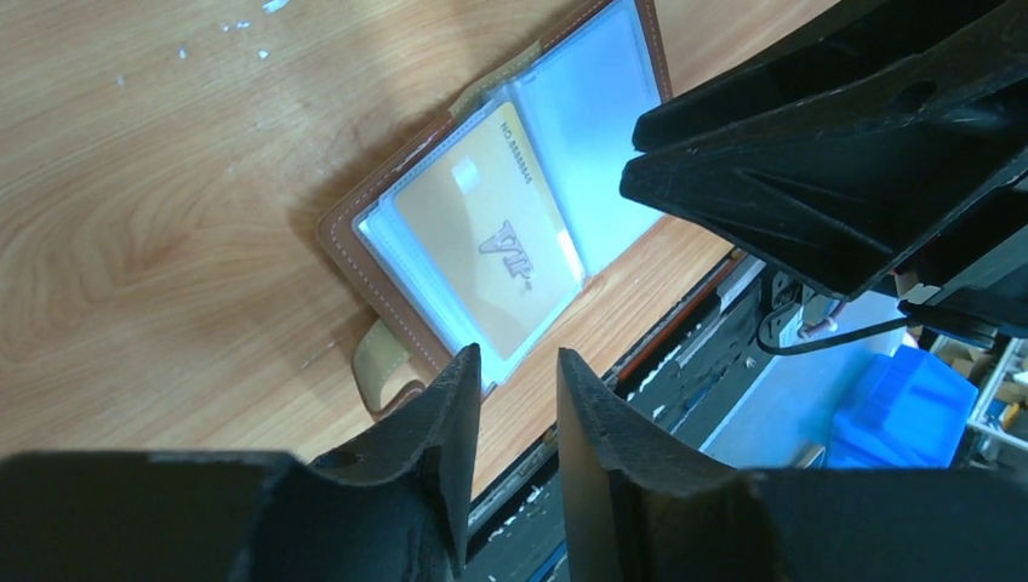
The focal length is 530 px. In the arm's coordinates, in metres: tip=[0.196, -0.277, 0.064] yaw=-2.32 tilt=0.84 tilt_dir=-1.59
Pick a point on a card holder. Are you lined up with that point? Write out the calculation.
Card holder: at (469, 239)
Spot straight below the gripper: (434, 308)
Offset right in the picture ≈ 0.015 m
Offset up in the picture ≈ 0.022 m
Picture right, in the arm's axes = (cos(yaw), sin(yaw)) = (cos(-2.32), sin(-2.32)) = (-0.681, -0.732)
Picture up, in the arm's axes = (-sin(yaw), cos(yaw)) = (0.732, -0.681)
Move = offset right * picture right + offset up * picture up = 0.015 * (-0.681, -0.732) + 0.022 * (0.732, -0.681) = (0.006, -0.026) m
Goal = tip + move = (0.196, -0.277) + (0.006, -0.026) = (0.202, -0.303) m
Length of the move = sqrt(0.006^2 + (-0.026)^2) = 0.027 m
Lined up (within 0.02 m)? 0.027 >= 0.02, so no
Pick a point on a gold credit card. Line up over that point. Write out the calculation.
Gold credit card: at (477, 206)
Spot straight below the gripper: (434, 308)
Offset right in the picture ≈ 0.018 m
Offset up in the picture ≈ 0.034 m
Picture right, in the arm's axes = (cos(yaw), sin(yaw)) = (cos(-2.32), sin(-2.32)) = (-0.681, -0.732)
Picture up, in the arm's axes = (-sin(yaw), cos(yaw)) = (0.732, -0.681)
Move = offset right * picture right + offset up * picture up = 0.018 * (-0.681, -0.732) + 0.034 * (0.732, -0.681) = (0.013, -0.036) m
Goal = tip + move = (0.196, -0.277) + (0.013, -0.036) = (0.209, -0.313) m
Length of the move = sqrt(0.013^2 + (-0.036)^2) = 0.038 m
Lined up before moving (within 0.02 m)? 0.038 >= 0.02, so no
